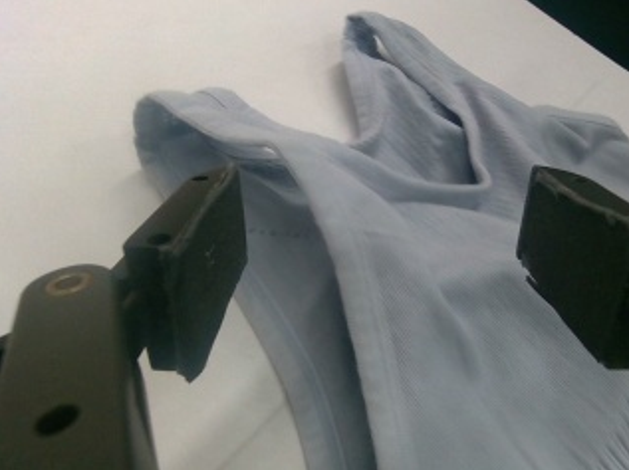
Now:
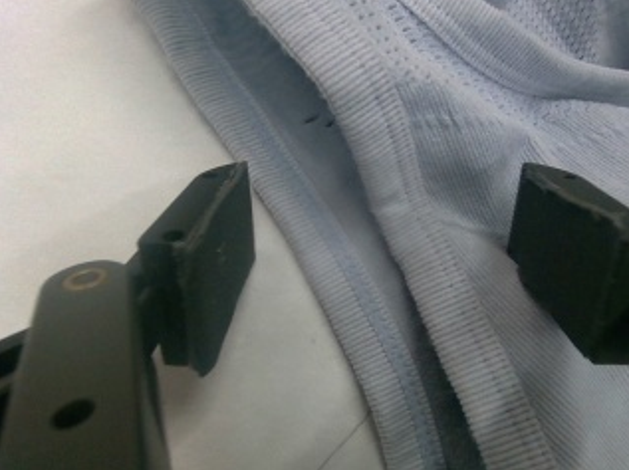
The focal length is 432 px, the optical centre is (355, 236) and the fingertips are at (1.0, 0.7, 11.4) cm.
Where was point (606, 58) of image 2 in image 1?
[444, 178]
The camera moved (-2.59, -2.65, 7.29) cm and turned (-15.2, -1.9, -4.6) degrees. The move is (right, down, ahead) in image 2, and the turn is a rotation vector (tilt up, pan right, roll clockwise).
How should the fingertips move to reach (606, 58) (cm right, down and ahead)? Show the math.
In image 1: (444, 178)
Lens distortion: small
Corrected for the turn = (444, 178) rotated by (15.2, 1.9, 4.6) degrees = (476, 62)
Shift in x = 476 − 606 = -130 px
Pixels from centre = 476 − 355 = 121 px
Depth = (focal length × move right − pixels from centre × move ahead) ÷ shift = (432 × (-2.59) − 121 × 7.29) ÷ (-130) = (-1118.88 − 882.09) ÷ (-130) = -2000.97 ÷ (-130) = 15.4 cm
Right of the camera = (x − centre x) × depth ÷ focal length = (606 − 355) × 15.4 ÷ 432 = 8.9 cm
Down from the camera = (y − centre y) × depth ÷ focal length = (58 − 236) × 15.4 ÷ 432 = -6.3 cm
Offset = (right, down, depth) − fingertips = (8.9, -6.3, 15.4) − (1.0, 0.7, 11.4) = (7.9, -7.0, 4.0) cm
Would the fingertips close on that exact spot? no
